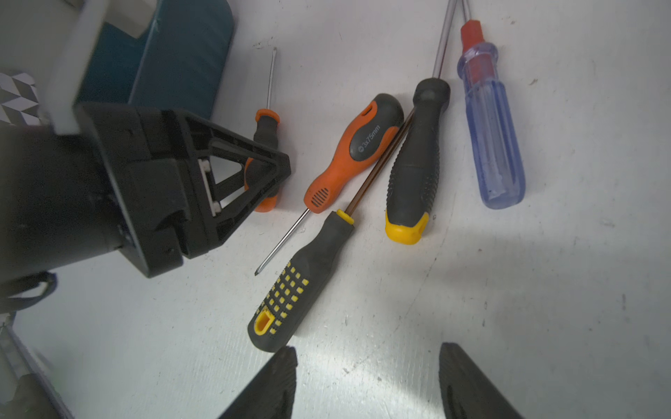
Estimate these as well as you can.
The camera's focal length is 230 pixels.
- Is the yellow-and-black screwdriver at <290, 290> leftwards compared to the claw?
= yes
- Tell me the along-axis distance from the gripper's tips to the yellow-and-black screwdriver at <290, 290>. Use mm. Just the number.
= 44
